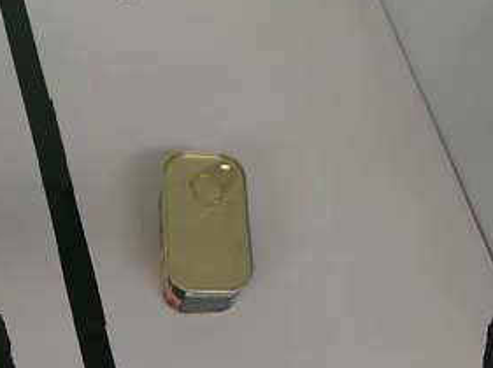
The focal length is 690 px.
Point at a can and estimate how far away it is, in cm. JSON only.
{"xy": [202, 205], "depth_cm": 45.2}
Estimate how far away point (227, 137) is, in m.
0.530
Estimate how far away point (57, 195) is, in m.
0.477
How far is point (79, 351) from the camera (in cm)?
44.1
